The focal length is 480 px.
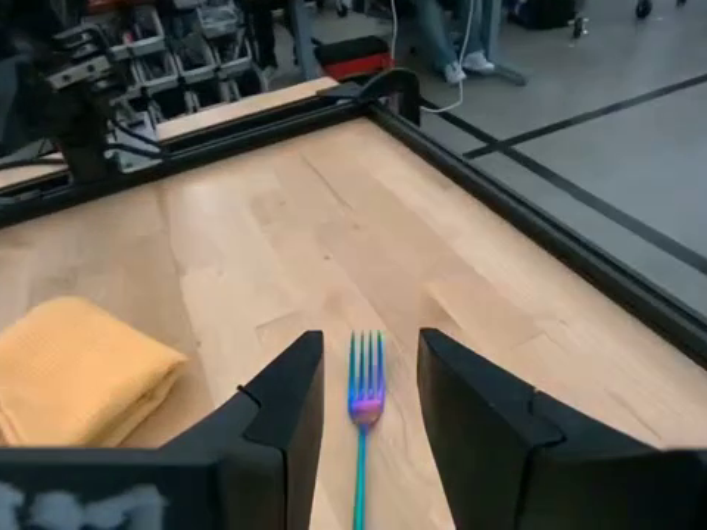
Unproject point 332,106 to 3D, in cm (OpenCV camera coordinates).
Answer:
(-3.1, -21.9, 65.5)

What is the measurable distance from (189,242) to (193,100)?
1.935 metres

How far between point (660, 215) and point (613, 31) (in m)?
2.164

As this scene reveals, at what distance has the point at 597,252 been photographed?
14.99 inches

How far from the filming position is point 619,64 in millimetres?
2833

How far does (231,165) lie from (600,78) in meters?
2.750

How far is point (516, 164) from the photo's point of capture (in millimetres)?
2100

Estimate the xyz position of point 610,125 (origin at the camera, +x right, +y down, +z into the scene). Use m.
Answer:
(1.193, -0.649, 2.269)

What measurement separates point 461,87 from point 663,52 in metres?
1.217

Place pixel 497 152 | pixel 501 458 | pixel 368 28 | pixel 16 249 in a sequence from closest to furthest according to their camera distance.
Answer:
pixel 501 458, pixel 16 249, pixel 497 152, pixel 368 28

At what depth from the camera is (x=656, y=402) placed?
11.73 inches

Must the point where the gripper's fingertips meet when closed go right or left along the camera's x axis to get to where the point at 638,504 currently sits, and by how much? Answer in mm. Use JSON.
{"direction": "right", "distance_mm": 21}

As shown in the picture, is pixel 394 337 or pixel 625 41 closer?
pixel 394 337

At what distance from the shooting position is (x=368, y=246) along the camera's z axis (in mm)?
444

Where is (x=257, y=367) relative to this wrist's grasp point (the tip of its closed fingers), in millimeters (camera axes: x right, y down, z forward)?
(-76, 57, 238)

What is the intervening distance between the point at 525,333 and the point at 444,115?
7.870 feet

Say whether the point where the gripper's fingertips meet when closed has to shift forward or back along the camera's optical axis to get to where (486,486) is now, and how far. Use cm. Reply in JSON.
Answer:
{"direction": "back", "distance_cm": 3.8}

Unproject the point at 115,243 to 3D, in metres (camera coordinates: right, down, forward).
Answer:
(-0.256, -0.023, 0.492)

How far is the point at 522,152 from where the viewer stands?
7.127 feet

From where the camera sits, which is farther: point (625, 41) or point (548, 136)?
point (625, 41)

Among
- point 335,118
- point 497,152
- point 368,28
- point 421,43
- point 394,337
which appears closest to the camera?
point 394,337

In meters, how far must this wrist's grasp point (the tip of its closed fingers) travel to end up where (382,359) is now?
0.231

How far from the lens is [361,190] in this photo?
1.704 feet

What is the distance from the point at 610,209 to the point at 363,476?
5.913 feet

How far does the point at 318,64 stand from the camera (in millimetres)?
2713

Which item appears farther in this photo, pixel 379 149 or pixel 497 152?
pixel 497 152

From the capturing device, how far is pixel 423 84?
2911 mm
